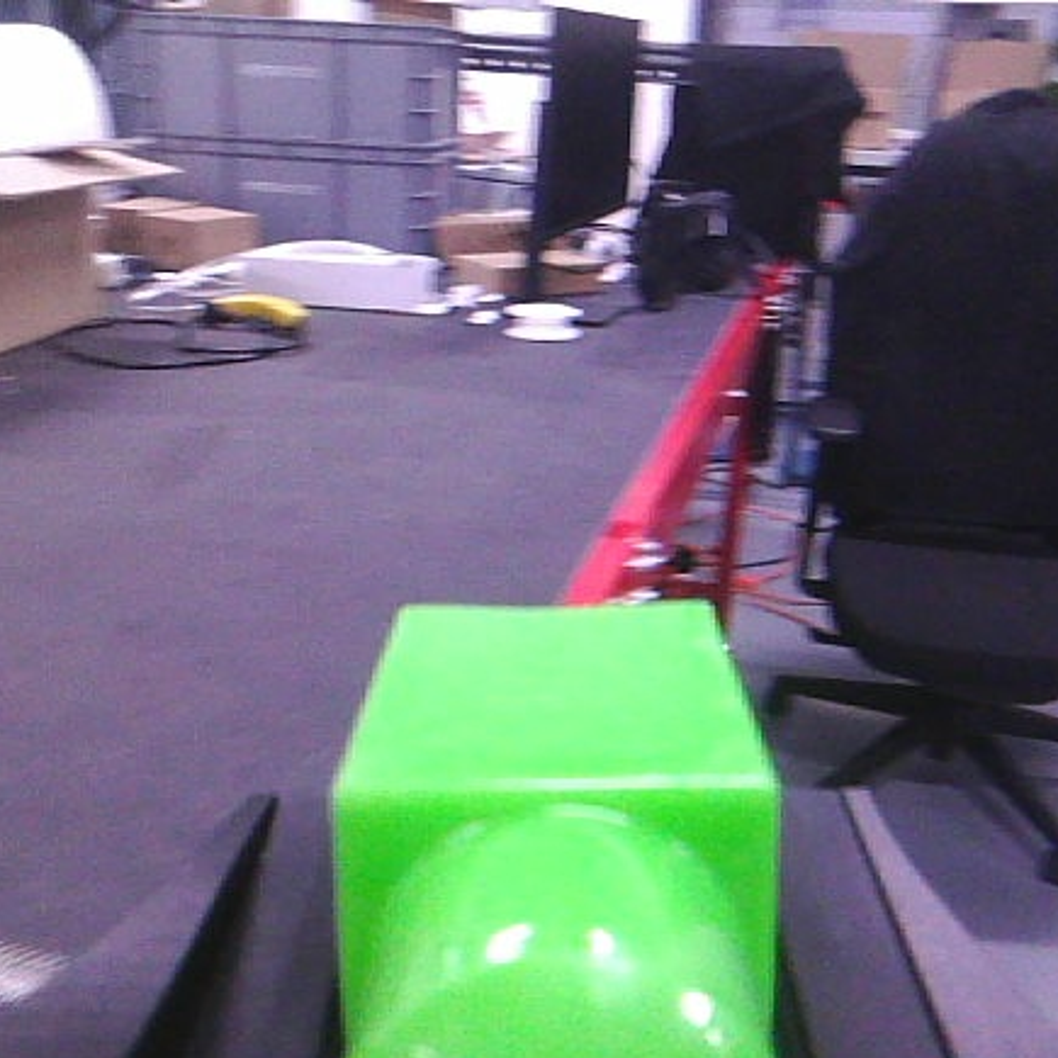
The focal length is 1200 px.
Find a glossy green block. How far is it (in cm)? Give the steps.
Location: (555, 801)
Endpoints: (339, 884), (774, 884)
Size in pixels = 774 − 339 = 435 px
Physical size ≈ 3.3 cm
Depth = focal length × physical size ÷ size in pixels = 1200 × 3.3 ÷ 435 = 9.1 cm
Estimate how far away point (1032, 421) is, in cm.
221.0
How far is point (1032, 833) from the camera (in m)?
2.35
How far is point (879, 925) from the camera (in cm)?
9.6
